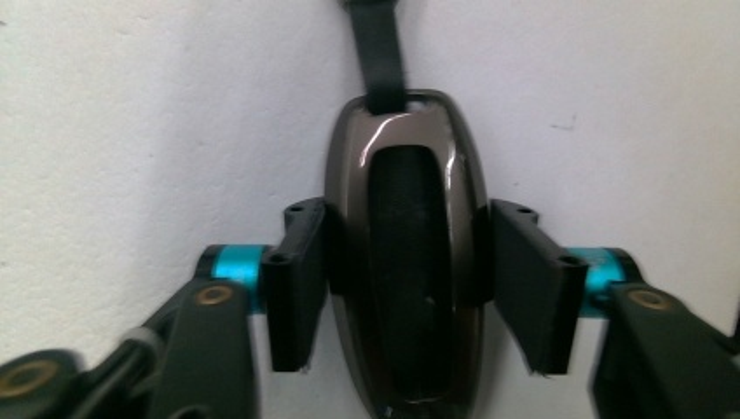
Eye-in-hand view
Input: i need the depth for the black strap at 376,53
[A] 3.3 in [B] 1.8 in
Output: [A] 3.3 in
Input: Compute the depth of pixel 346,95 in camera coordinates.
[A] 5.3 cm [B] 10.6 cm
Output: [B] 10.6 cm
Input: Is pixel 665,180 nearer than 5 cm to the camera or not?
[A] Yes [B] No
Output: [B] No
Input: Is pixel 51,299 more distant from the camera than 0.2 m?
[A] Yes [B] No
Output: [B] No
